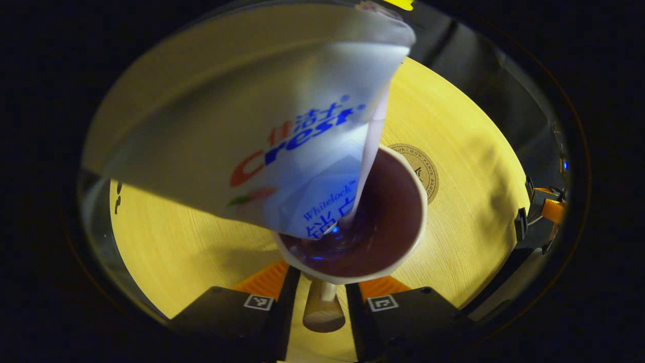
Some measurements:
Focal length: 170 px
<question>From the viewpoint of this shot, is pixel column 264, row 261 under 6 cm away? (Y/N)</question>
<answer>N.</answer>
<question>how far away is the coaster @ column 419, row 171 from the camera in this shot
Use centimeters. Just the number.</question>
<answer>18.1</answer>
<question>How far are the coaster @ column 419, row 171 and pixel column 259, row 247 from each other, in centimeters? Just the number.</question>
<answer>21.3</answer>
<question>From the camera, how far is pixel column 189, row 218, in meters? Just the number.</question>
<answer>0.152</answer>
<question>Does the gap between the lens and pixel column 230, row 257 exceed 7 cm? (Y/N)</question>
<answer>Y.</answer>
